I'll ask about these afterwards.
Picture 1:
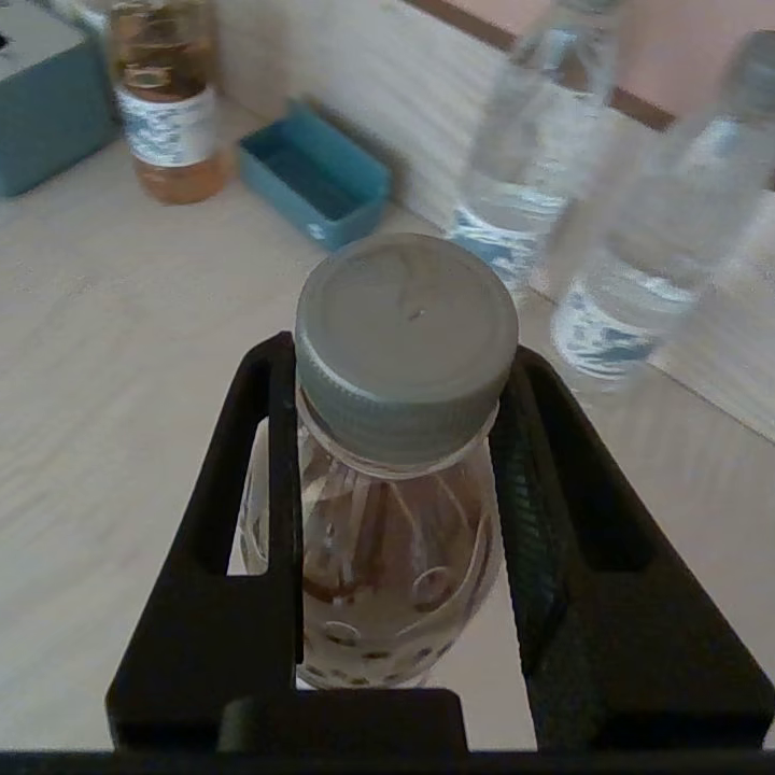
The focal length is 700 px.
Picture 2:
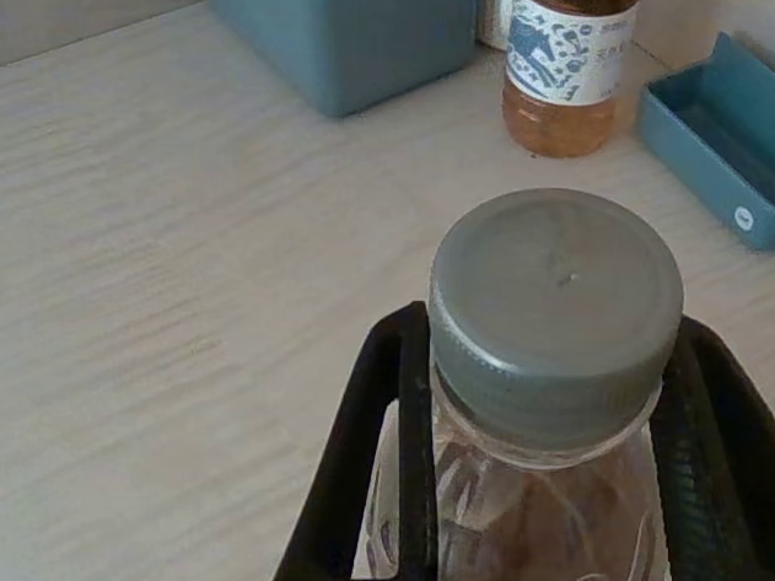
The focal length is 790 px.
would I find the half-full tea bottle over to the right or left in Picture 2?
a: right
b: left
a: right

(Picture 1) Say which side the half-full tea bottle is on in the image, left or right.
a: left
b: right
a: left

